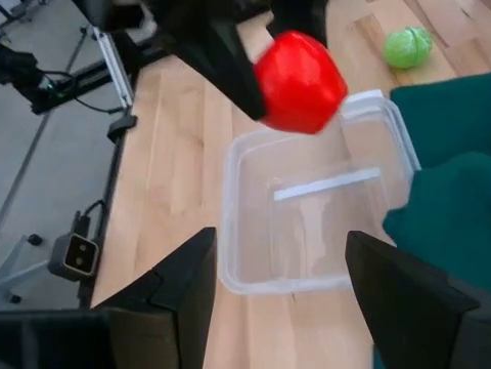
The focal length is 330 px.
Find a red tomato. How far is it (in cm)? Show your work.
Location: (303, 86)
Opposite edges: (267, 124), (326, 49)
Span in pixels = √((326 − 267)² + (124 − 49)²) = 95 px
Real span ≈ 5.5 cm
Depth = focal length × real span ÷ span in pixels = 330 × 5.5 ÷ 95 = 19.1 cm
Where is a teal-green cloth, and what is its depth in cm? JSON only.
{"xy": [487, 121], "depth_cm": 32.1}
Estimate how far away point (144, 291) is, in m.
0.065
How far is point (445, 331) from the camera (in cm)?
6.4
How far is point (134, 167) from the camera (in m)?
0.508
